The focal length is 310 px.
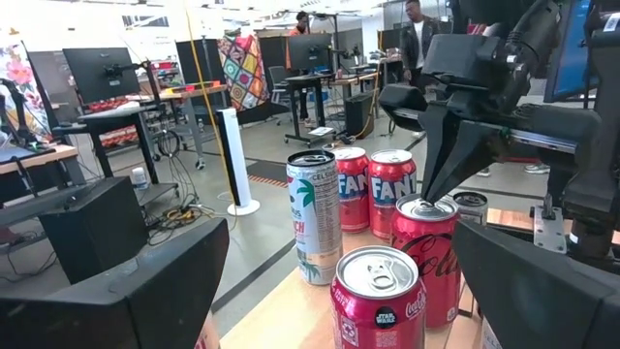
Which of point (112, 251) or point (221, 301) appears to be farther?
point (112, 251)

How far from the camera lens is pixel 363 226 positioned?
1.546 feet

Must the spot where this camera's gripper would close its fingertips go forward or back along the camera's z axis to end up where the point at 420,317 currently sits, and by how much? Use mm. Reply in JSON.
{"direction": "forward", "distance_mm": 90}

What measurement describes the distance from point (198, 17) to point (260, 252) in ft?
14.710

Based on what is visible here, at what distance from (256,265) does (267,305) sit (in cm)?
181.9

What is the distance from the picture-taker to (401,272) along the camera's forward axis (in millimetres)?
208

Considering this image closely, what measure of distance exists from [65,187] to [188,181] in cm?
134.1

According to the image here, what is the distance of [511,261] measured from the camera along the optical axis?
7.9 cm

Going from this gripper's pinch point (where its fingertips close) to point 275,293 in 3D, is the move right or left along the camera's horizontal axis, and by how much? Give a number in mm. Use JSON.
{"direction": "left", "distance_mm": 55}

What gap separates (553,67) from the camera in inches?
29.29

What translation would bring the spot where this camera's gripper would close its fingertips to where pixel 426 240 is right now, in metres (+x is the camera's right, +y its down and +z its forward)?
(0.087, 0.035, 0.157)

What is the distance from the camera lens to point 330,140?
4.499 m

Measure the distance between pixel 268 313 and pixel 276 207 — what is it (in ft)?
8.196

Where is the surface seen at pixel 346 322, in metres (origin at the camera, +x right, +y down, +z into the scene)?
(0.022, 0.094, 0.204)

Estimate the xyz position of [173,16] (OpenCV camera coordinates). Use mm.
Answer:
(-2176, -2513, 4872)

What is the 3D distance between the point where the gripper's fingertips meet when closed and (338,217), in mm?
256

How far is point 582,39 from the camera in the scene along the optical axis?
2.324 feet

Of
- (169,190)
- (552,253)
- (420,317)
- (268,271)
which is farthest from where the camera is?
(169,190)

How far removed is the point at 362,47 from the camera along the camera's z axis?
212.67 inches

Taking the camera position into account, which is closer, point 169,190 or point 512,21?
point 512,21

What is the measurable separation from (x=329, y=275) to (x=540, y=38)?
315 mm

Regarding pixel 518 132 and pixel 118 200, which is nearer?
pixel 518 132

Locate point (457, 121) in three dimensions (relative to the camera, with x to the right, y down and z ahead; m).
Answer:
(0.134, -0.052, 0.290)

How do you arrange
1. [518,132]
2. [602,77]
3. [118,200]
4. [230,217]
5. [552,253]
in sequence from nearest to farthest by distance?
[552,253] < [518,132] < [602,77] < [118,200] < [230,217]

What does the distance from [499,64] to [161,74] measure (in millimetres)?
5299

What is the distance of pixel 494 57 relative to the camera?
0.224m

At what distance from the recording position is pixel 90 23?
4233mm
